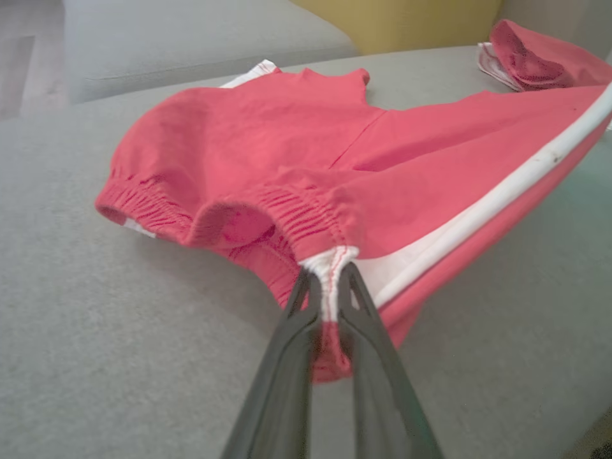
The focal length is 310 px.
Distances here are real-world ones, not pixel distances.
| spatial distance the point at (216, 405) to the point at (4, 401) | 0.10 meters |
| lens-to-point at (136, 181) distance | 0.18 meters |
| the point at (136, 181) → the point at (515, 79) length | 0.41 meters |
